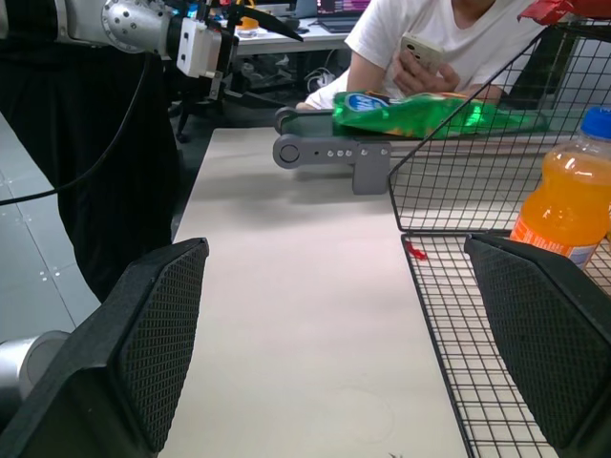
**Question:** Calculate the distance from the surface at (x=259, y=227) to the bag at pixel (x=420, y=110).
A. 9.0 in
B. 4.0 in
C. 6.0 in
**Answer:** A.

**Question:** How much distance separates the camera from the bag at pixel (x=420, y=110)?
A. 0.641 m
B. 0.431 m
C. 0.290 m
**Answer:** B.

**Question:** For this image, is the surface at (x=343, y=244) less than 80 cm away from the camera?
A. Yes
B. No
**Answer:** A.

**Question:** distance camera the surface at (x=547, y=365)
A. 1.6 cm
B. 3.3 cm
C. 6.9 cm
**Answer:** C.

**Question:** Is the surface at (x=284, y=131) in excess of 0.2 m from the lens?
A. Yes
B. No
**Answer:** A.

